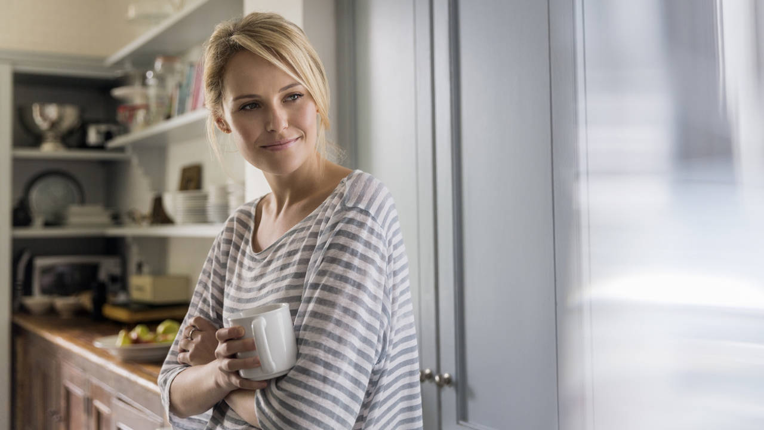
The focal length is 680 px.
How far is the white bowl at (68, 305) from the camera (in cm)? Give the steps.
Opposite edges: (52, 305), (82, 305)
True span ≈ 14.1 cm
Span in the image = 82 − 52 = 30 px
Depth = focal length × true span ÷ span in the image = 680 × 14.1 ÷ 30 = 319.6 cm
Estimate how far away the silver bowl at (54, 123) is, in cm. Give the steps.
Opposite edges: (22, 118), (80, 118)
True span ≈ 28.3 cm
Span in the image = 80 − 22 = 58 px
Depth = focal length × true span ÷ span in the image = 680 × 28.3 ÷ 58 = 331.8 cm
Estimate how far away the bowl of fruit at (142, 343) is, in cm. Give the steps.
Opposite edges: (93, 344), (179, 330)
True span ≈ 27.6 cm
Span in the image = √((179 − 93)² + (344 − 330)²) = 87 px
Depth = focal length × true span ÷ span in the image = 680 × 27.6 ÷ 87 = 215.7 cm
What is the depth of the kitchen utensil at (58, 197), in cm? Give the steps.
Opposite edges: (24, 197), (84, 197)
True span ≈ 30.8 cm
Span in the image = 84 − 24 = 60 px
Depth = focal length × true span ÷ span in the image = 680 × 30.8 ÷ 60 = 349.1 cm
